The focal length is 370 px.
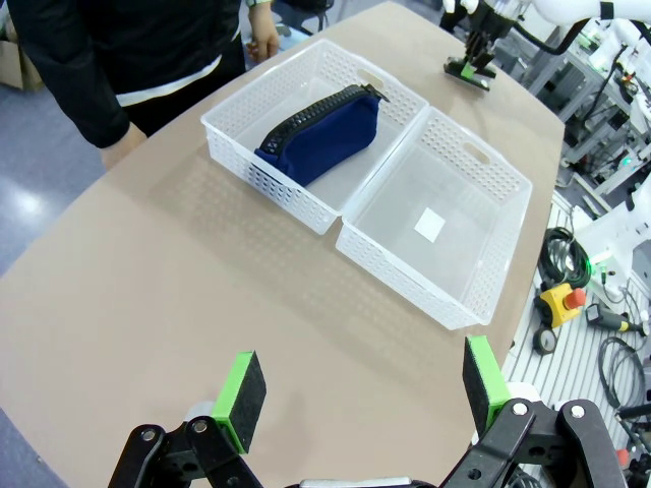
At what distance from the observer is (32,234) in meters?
1.212

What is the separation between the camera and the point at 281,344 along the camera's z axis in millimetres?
406

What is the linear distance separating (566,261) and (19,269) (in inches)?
41.26

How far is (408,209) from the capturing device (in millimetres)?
534

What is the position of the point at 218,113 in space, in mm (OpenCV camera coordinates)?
(-140, -177, 442)

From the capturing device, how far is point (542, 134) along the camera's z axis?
29.82 inches

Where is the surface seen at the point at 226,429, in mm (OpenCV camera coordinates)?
(-30, 54, 99)

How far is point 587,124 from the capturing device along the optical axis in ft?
6.551

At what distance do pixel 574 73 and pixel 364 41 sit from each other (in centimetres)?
233.1

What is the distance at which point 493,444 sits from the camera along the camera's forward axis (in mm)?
75

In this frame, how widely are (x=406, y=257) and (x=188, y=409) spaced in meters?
0.335

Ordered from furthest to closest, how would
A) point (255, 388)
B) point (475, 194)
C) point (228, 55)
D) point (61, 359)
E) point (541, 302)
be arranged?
point (541, 302) > point (228, 55) > point (475, 194) > point (61, 359) > point (255, 388)

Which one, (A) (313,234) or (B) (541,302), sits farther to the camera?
(B) (541,302)

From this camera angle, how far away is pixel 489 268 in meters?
0.484

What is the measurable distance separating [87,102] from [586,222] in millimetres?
1153

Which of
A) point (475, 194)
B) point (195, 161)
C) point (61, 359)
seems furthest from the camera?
point (475, 194)

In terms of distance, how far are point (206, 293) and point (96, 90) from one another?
33.6 cm

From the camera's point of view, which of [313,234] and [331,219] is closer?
[331,219]

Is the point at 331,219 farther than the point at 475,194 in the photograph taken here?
No

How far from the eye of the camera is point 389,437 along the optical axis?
38.7 cm

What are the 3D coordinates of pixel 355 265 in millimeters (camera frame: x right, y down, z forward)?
(37, 20, 472)

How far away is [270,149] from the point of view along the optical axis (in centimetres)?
42.0

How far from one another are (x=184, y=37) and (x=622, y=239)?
993 millimetres
